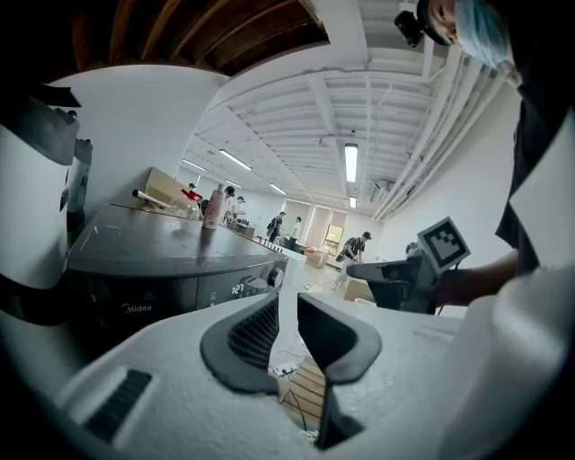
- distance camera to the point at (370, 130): 153 centimetres
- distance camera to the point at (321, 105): 127 centimetres
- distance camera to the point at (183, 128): 104 centimetres
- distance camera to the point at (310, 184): 452 centimetres
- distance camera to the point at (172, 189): 103 centimetres
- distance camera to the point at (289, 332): 145 centimetres
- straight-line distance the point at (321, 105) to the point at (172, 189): 185 centimetres
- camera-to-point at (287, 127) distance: 208 centimetres
